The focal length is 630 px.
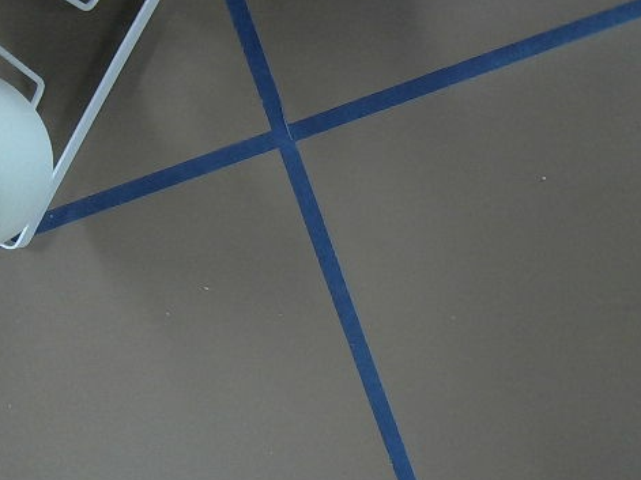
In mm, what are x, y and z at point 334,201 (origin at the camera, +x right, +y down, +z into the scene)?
(7, -21, 344)

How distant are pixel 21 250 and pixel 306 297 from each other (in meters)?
0.157

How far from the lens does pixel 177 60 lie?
0.334 meters

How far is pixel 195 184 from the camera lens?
1.112 ft

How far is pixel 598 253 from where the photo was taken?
354 mm

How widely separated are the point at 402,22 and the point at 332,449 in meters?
0.236

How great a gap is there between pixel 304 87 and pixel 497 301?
15.7 cm

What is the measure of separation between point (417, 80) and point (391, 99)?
0.017 metres

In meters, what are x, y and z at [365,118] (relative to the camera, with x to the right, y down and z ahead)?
(0.024, -0.065, 0.342)

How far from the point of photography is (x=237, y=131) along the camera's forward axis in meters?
0.338

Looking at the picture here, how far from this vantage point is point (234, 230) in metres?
0.342

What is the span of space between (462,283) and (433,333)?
0.032 meters

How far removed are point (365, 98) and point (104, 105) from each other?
0.139 m

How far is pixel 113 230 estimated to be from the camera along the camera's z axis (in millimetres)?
338

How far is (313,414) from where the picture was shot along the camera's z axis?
351 millimetres

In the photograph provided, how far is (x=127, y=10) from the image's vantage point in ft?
1.083

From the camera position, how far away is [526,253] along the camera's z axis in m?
0.351

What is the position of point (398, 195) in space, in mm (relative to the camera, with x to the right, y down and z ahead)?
(42, -24, 345)
